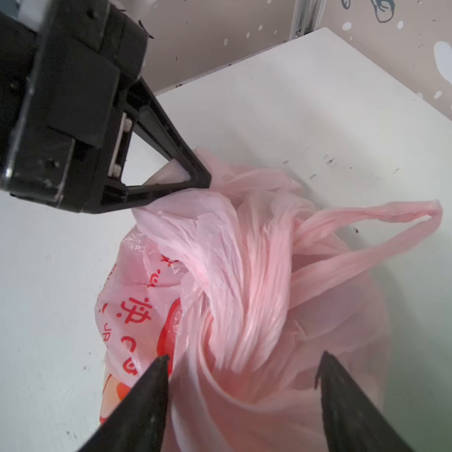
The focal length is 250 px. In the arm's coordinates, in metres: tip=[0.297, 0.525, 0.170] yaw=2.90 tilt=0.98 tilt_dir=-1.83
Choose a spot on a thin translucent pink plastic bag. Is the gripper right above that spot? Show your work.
Thin translucent pink plastic bag: pixel (237, 287)
Going straight down, the gripper lands at: (236, 371)
Error right in the picture ≈ -0.002 m
Error up in the picture ≈ 0.029 m
Picture right, in the arm's axes = (cos(yaw), sin(yaw)) = (cos(2.90), sin(2.90)) = (-0.971, 0.239)
Picture up, in the arm's axes = (-sin(yaw), cos(yaw)) = (-0.239, -0.971)
Move = error right · picture right + error up · picture up = -0.002 · (-0.971, 0.239) + 0.029 · (-0.239, -0.971) = (-0.005, -0.029) m
Target = tip + move = (0.297, 0.525) + (-0.005, -0.029) = (0.292, 0.496) m
Distance to move = √((-0.005)² + (-0.029)²) = 0.029 m
Lined up (within 0.02 m)? 0.029 ≥ 0.02, so no
